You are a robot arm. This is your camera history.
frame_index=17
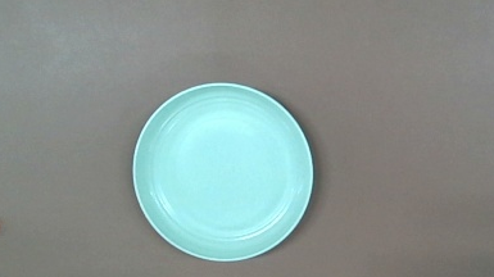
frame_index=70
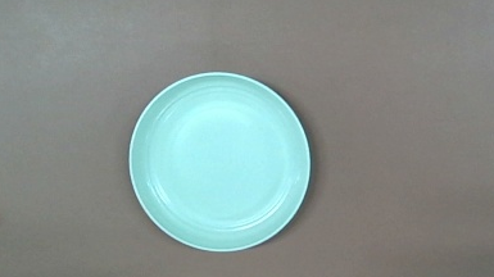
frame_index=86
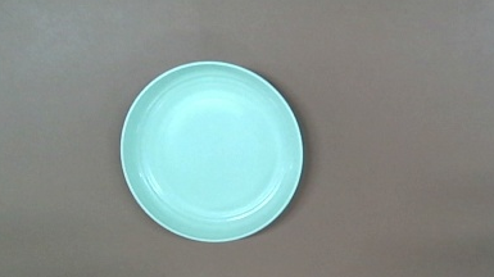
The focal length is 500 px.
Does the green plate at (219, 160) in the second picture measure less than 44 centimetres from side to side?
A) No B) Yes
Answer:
B)
